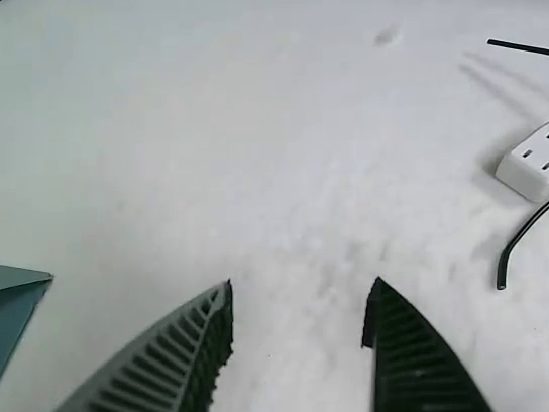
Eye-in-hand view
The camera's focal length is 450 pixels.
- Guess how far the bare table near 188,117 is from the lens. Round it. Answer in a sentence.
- Seen from the camera, the bare table near 188,117 lies at a depth of 0.31 metres.
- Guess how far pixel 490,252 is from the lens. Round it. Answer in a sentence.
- Seen from the camera, pixel 490,252 lies at a depth of 0.24 metres.
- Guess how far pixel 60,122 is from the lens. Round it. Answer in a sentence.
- Seen from the camera, pixel 60,122 lies at a depth of 0.32 metres.
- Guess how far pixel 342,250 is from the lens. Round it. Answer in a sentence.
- Seen from the camera, pixel 342,250 lies at a depth of 0.25 metres.
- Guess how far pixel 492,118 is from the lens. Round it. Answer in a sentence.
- Seen from the camera, pixel 492,118 lies at a depth of 0.30 metres.
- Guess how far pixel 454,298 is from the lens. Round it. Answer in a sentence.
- Seen from the camera, pixel 454,298 lies at a depth of 0.23 metres.
